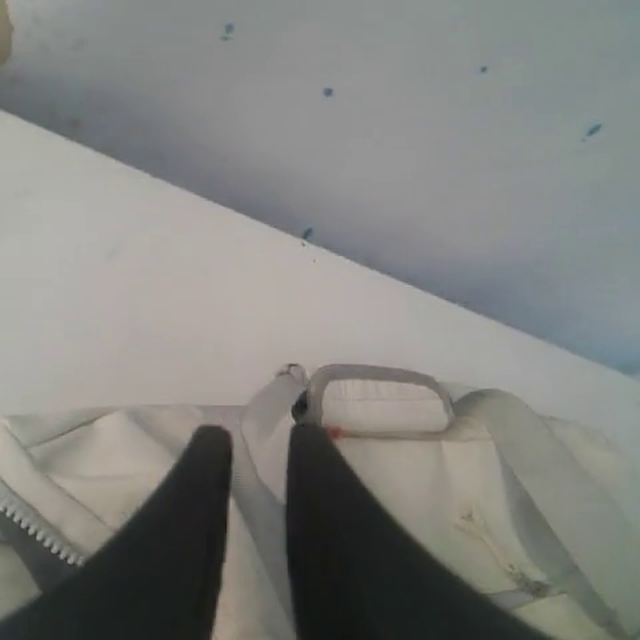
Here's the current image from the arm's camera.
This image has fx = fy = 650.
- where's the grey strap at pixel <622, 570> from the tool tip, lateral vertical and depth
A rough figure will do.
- 22 centimeters right / 22 centimeters down / 21 centimeters forward.
